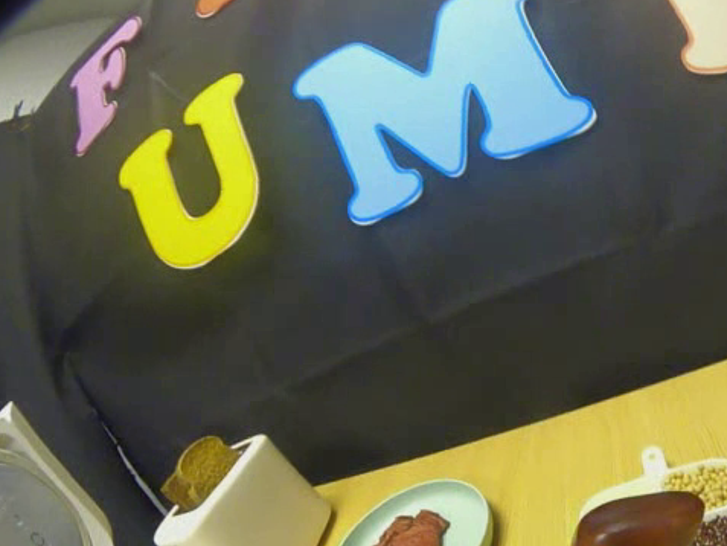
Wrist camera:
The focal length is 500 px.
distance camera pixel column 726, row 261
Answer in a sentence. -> In this image, the depth of pixel column 726, row 261 is roughly 0.481 m.
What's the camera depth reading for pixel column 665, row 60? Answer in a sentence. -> From the look of it, pixel column 665, row 60 is 0.475 m from the camera.
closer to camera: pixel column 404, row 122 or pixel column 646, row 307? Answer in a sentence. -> Of pixel column 404, row 122 and pixel column 646, row 307, the shallower in depth is pixel column 646, row 307.
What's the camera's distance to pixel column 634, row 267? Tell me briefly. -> Pixel column 634, row 267 sits 0.538 m from the camera.
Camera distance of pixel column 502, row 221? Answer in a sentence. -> Looking through the camera, pixel column 502, row 221 is about 0.604 m away.
